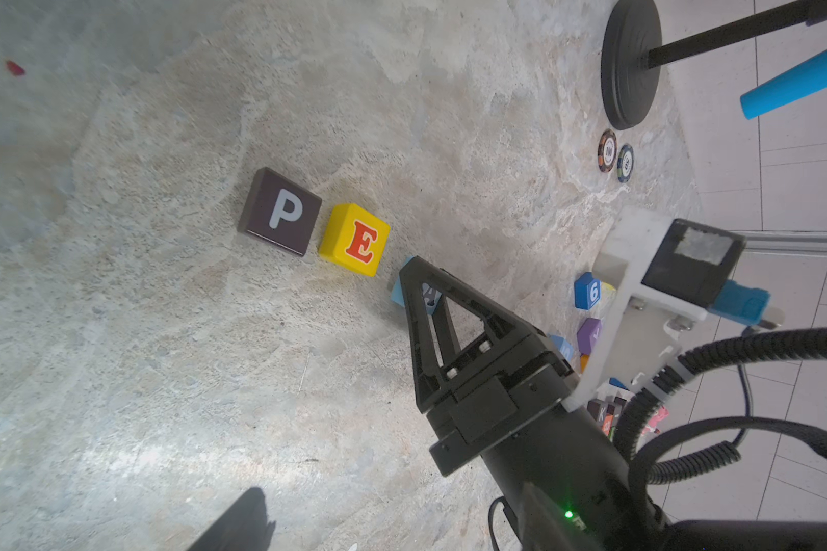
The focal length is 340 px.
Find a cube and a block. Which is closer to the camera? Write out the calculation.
Cube: pixel (581, 301), depth ≈ 38.1 cm
Block: pixel (354, 243), depth ≈ 17.9 cm
Comparison: 17.9 < 38.1
Closer: block
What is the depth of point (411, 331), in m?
0.193
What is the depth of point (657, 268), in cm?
15.1
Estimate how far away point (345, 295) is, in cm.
20.1
